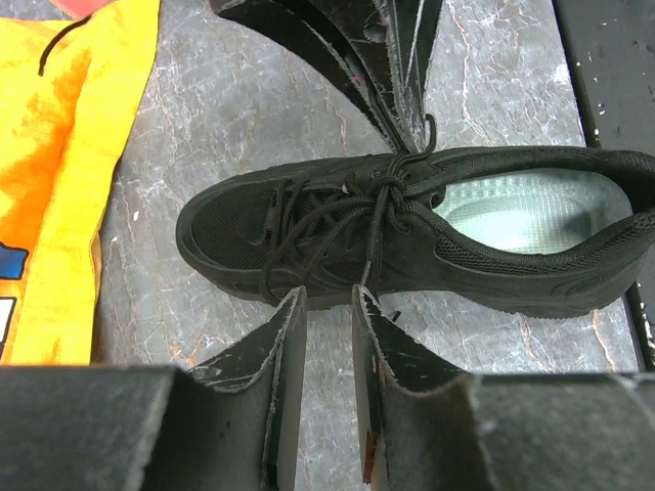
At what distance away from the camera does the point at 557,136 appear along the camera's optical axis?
27.5 centimetres

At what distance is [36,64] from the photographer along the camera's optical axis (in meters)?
0.329

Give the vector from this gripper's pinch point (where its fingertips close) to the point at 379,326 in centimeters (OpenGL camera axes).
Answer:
(1.4, -0.2, 4.4)

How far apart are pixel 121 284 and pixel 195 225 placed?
12.6 centimetres

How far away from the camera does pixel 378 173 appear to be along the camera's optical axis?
0.192m

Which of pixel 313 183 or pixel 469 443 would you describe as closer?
pixel 469 443

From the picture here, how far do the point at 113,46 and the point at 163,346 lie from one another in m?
0.272

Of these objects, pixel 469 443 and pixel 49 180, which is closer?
pixel 469 443

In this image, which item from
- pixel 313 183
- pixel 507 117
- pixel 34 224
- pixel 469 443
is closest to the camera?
pixel 469 443

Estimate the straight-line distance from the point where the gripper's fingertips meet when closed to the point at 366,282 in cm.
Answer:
5.2

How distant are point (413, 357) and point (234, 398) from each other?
4.6cm

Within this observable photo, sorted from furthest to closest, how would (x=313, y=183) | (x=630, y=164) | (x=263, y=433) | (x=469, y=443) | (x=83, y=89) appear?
(x=83, y=89) → (x=313, y=183) → (x=630, y=164) → (x=263, y=433) → (x=469, y=443)

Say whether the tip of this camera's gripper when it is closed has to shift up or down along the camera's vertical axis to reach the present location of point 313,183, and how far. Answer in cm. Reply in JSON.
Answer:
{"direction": "up", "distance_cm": 5.3}

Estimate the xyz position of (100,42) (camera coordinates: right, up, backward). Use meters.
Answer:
(-0.208, 0.183, -0.355)

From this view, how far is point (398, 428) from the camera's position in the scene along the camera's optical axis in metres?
0.061

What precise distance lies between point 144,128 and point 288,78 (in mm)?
139

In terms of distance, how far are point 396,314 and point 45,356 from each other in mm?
244

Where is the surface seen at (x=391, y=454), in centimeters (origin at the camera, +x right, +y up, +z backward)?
(1.0, -3.6, -6.9)

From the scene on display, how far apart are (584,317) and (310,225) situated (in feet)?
0.597

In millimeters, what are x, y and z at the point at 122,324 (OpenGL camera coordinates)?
(-171, -63, -323)

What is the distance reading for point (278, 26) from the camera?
143 mm

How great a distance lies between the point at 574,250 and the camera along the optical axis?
0.562ft

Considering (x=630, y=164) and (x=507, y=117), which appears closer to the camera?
(x=630, y=164)

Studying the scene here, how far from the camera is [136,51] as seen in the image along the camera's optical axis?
370mm

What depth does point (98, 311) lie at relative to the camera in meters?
0.330

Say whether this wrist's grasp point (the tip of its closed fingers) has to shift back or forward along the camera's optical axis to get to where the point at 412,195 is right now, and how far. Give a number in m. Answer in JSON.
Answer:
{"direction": "forward", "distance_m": 0.030}

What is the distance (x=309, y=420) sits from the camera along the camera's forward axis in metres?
0.273
